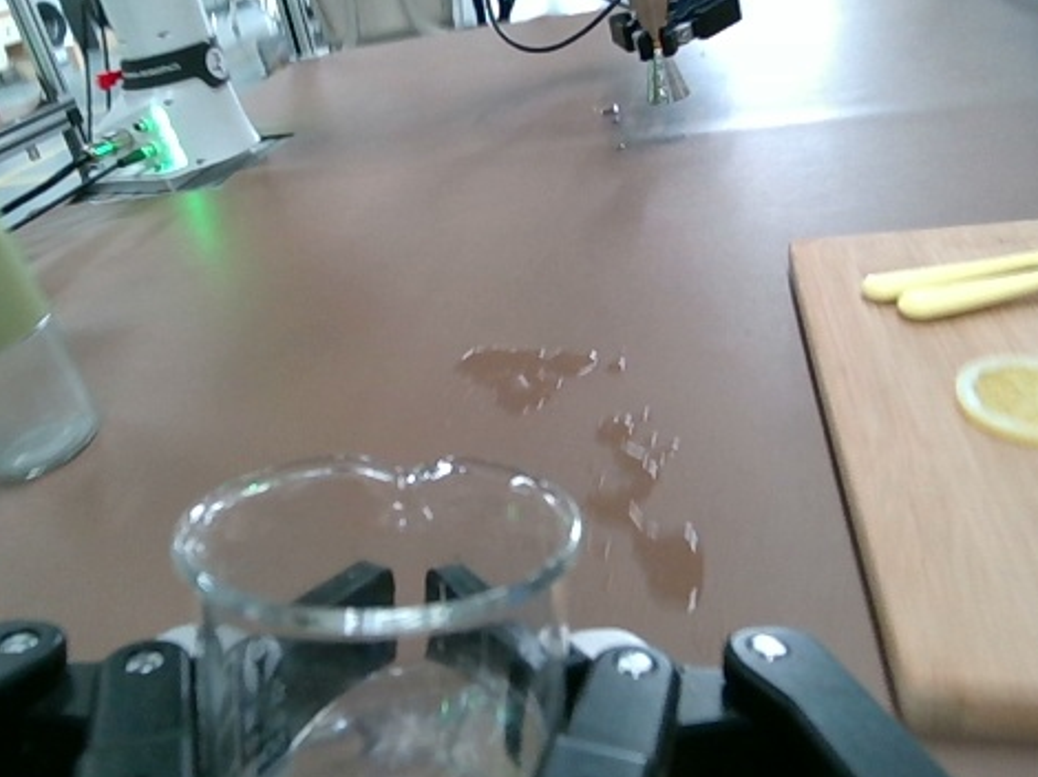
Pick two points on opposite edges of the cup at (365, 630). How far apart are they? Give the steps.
Real size ≈ 4.9 cm
Opposite edges: (199, 630), (566, 630)
Size in pixels = 566 − 199 = 367 px
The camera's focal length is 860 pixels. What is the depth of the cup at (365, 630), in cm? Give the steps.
Depth = focal length × real size / size in pixels = 860 × 4.9 / 367 = 11.5 cm
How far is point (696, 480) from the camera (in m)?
0.395
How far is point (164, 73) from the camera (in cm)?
100.8
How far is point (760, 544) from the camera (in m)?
0.353
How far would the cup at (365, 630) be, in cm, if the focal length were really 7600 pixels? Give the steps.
Depth = focal length × real size / size in pixels = 7600 × 4.9 / 367 = 101.5 cm
